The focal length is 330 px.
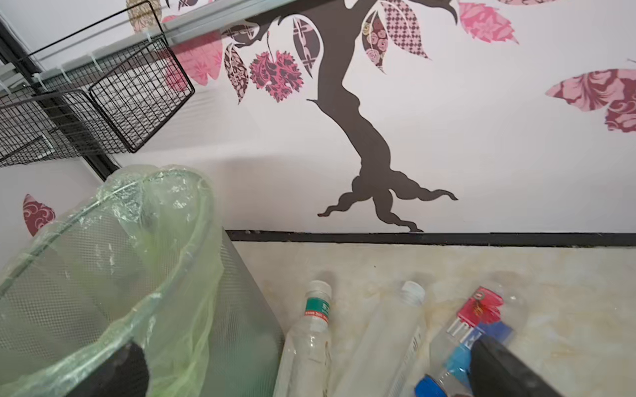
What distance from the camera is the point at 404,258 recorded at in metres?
0.57

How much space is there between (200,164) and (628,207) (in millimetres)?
705

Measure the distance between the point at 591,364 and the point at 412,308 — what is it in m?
0.19

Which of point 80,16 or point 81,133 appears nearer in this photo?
point 80,16

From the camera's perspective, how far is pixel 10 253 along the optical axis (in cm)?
60.3

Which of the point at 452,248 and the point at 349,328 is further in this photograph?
the point at 452,248

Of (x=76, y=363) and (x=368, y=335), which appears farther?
(x=368, y=335)

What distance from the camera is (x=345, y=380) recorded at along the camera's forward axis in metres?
0.41

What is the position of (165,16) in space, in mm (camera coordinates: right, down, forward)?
(-230, -257, 471)

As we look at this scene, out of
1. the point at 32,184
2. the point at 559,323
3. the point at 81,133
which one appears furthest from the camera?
the point at 81,133

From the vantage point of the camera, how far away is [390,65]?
0.44 meters

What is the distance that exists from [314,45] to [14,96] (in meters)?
0.56

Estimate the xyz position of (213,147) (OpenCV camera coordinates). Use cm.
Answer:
(-20.6, -9.6, 64.0)

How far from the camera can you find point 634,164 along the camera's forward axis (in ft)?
1.46

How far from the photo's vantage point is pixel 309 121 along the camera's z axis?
54.2 centimetres

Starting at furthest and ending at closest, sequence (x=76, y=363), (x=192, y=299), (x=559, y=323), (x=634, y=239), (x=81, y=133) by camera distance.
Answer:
1. (x=81, y=133)
2. (x=634, y=239)
3. (x=559, y=323)
4. (x=192, y=299)
5. (x=76, y=363)

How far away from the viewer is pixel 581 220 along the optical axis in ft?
1.67

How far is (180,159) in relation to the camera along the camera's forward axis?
68.6 cm

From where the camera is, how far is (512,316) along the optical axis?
0.45 meters

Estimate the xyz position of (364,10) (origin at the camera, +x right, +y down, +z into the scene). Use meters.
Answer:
(0.058, -0.223, 0.403)

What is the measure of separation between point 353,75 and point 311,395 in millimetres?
391

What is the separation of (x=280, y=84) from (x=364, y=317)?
0.36m

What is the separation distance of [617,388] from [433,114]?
0.34 meters
